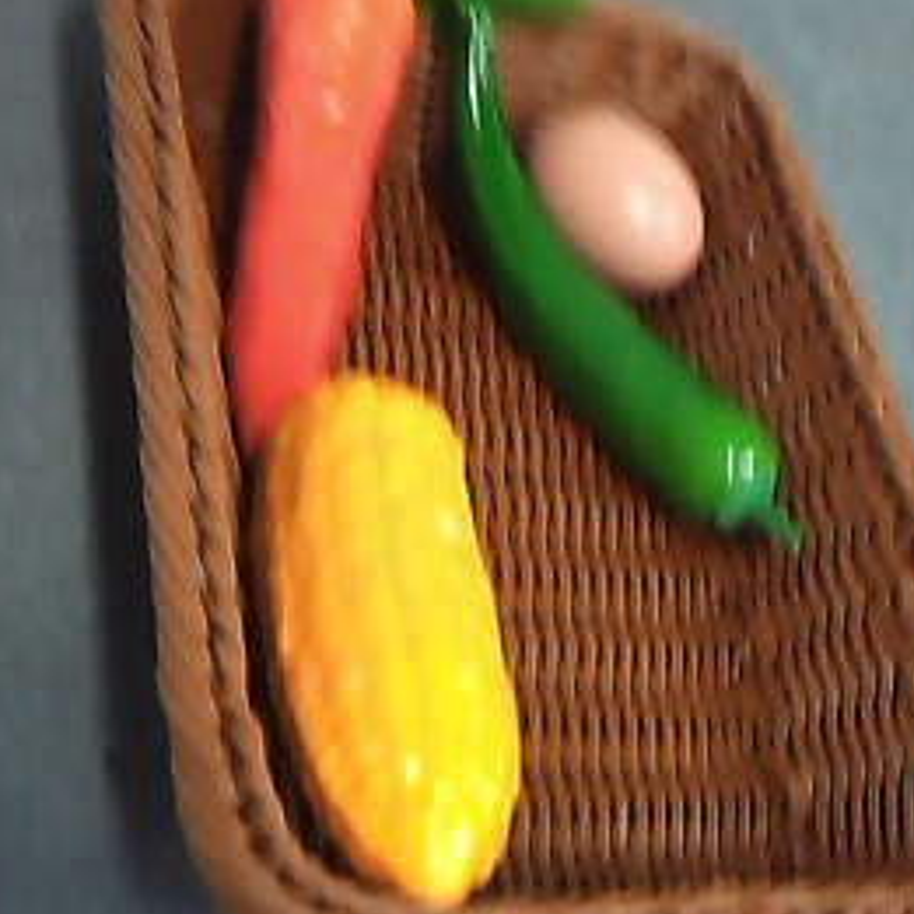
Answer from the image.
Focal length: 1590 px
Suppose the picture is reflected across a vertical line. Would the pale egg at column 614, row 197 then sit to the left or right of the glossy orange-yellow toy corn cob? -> left
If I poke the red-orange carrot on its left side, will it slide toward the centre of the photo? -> yes
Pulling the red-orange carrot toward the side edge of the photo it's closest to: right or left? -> left
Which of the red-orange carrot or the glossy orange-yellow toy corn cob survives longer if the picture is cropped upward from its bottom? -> the red-orange carrot
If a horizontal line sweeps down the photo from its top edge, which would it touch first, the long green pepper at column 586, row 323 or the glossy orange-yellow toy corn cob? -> the long green pepper
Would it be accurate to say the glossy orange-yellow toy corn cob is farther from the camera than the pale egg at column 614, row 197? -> no
